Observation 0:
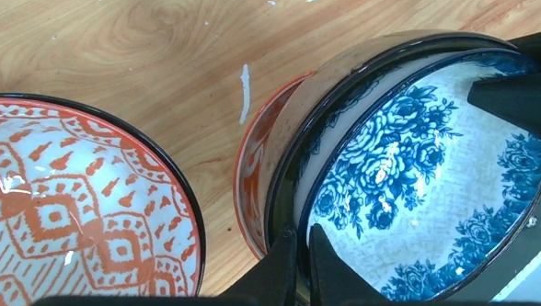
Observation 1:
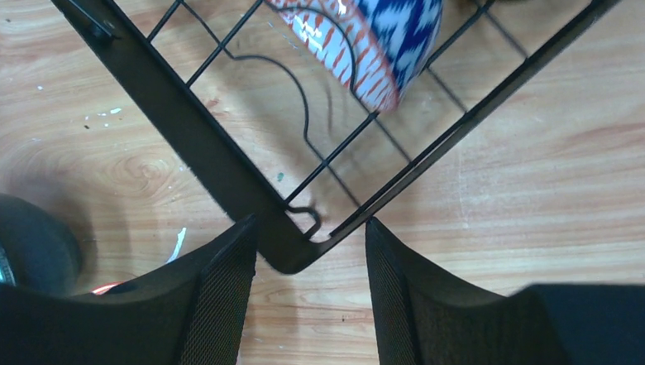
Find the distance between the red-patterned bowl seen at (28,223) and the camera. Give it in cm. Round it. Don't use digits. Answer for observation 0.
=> seventeen centimetres
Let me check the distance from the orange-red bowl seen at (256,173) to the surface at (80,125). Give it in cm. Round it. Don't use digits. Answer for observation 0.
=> six centimetres
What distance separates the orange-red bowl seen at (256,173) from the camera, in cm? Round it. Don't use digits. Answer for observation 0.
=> fifteen centimetres
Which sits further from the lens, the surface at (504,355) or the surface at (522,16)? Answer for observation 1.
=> the surface at (522,16)
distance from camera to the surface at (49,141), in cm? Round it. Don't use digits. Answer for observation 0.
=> fifteen centimetres
